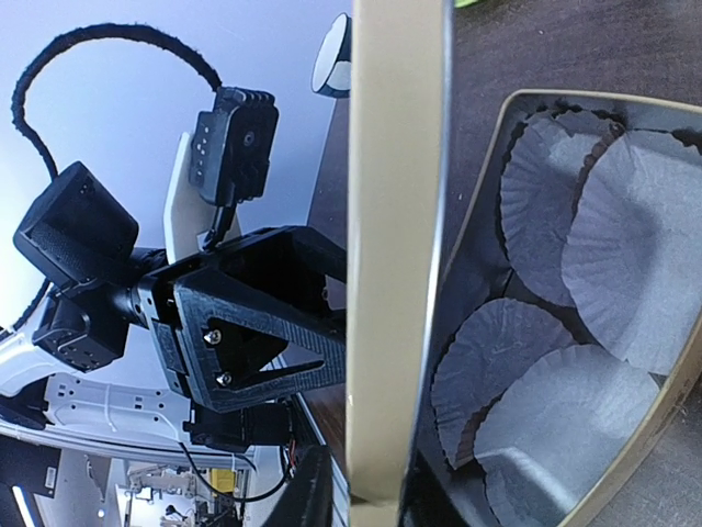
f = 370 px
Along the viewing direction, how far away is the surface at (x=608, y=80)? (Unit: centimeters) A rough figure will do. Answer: Its depth is about 15 cm.
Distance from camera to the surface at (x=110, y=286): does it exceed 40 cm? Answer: No
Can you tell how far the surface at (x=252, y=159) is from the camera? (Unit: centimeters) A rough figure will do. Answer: Approximately 17 cm.
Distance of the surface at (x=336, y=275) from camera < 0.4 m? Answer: Yes
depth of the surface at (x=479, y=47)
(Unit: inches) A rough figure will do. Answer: Its depth is about 10 in.
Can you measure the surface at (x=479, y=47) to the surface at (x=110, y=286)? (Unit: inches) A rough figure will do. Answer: They're about 13 in apart.
